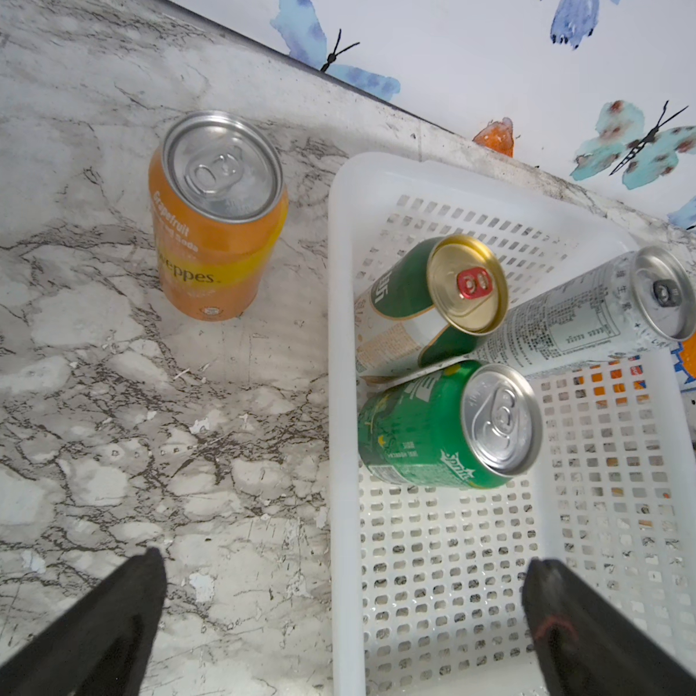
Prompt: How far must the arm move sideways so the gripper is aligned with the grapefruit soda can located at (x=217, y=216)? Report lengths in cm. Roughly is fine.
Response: left: 6 centimetres

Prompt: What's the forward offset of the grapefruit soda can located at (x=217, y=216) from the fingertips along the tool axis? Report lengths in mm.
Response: 117 millimetres

